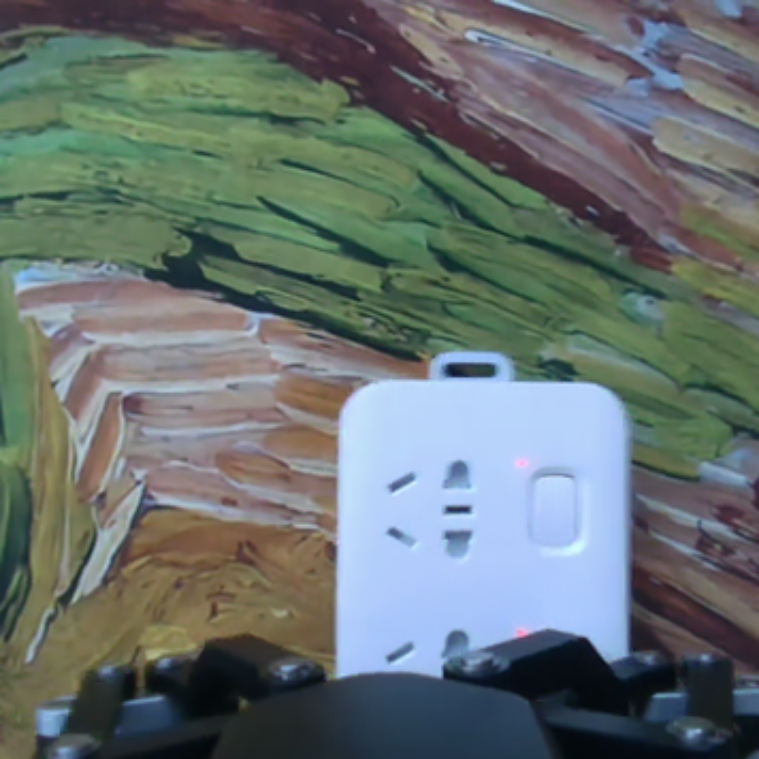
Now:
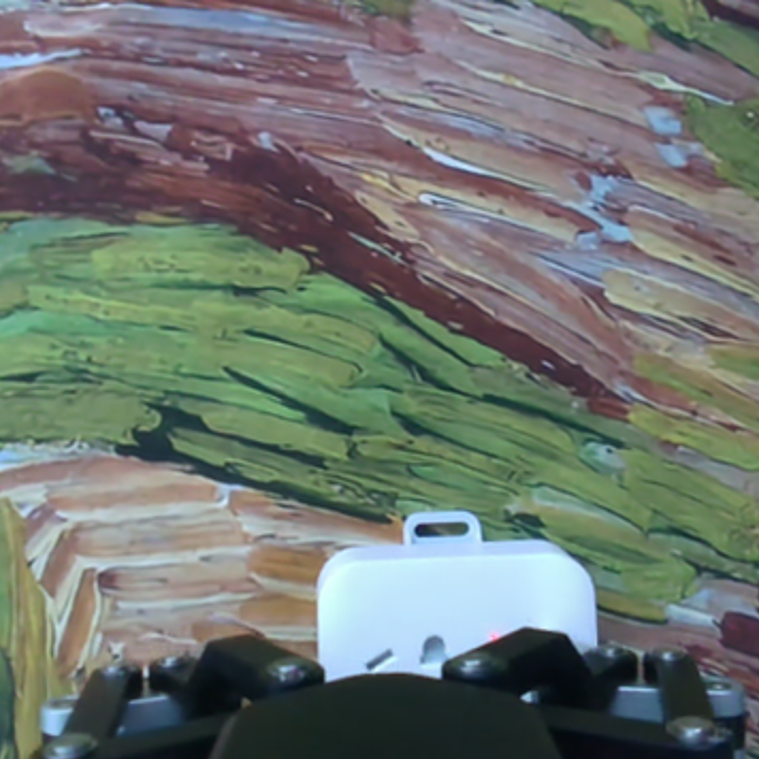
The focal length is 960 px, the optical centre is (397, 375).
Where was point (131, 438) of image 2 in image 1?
[160, 263]
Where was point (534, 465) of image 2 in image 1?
[571, 312]
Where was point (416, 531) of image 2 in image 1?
[445, 371]
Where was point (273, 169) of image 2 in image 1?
[317, 0]
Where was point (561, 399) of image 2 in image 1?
[604, 246]
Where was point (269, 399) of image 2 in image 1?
[303, 230]
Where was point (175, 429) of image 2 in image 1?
[206, 257]
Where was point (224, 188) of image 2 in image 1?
[265, 15]
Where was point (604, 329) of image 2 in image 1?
[651, 177]
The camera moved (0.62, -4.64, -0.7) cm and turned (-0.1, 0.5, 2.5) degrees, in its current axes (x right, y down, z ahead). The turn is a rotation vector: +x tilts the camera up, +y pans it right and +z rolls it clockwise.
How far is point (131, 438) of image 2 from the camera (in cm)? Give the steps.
In image 1: (160, 263)
Lens distortion: small
Corrected for the turn = (160, 263) rotated by (0.1, -0.5, -2.5) degrees = (146, 272)
Parallax in y = 272 - 438 = -166 px
Pixels from centre = 272 - 375 = -103 px
Depth = (focal length * move down - pixels from centre * move ahead) / parallax = (960 * (-4.64) - (-103) * (-0.7)) / (-166) = (-4454.4 - 72.1) / (-166) = -4526.5 / (-166) = 27.3 cm
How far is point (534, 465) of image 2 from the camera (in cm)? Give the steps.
In image 1: (571, 312)
Lens distortion: small
Corrected for the turn = (571, 312) rotated by (0.1, -0.5, -2.5) degrees = (559, 303)
Parallax in y = 303 - 465 = -162 px
Pixels from centre = 303 - 375 = -72 px
Depth = (focal length * move down - pixels from centre * move ahead) / parallax = (960 * (-4.64) - (-72) * (-0.7)) / (-162) = (-4454.4 - 50.4) / (-162) = -4504.8 / (-162) = 27.8 cm
